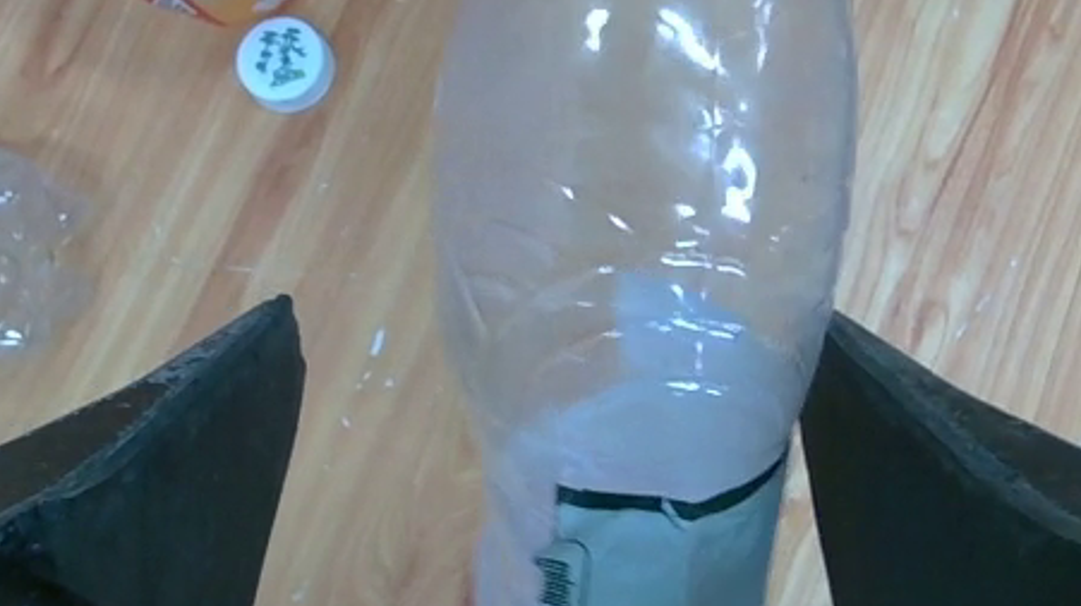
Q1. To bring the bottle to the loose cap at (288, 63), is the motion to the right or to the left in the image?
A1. Left

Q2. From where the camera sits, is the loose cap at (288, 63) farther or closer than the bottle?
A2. Farther

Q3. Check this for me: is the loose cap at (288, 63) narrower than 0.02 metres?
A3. No

